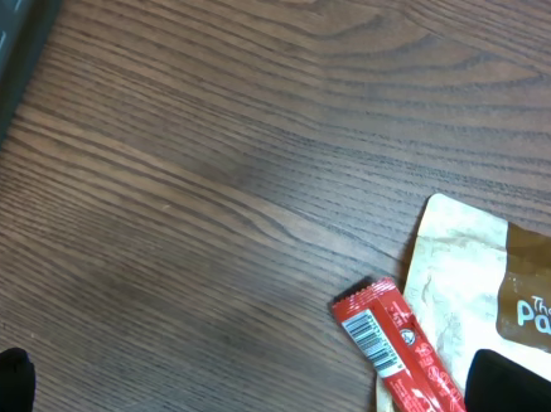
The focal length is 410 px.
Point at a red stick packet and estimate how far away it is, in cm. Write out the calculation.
Pixel: (373, 314)
Endpoints: (387, 388), (436, 357)
Apparent span = √((436 - 387)² + (388 - 357)²) = 58 px
Real span ≈ 2.8 cm
Depth = focal length × real span / apparent span = 410 × 2.8 / 58 = 19.8 cm
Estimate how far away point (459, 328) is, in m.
0.198
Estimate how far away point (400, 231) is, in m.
0.221
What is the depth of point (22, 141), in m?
0.230
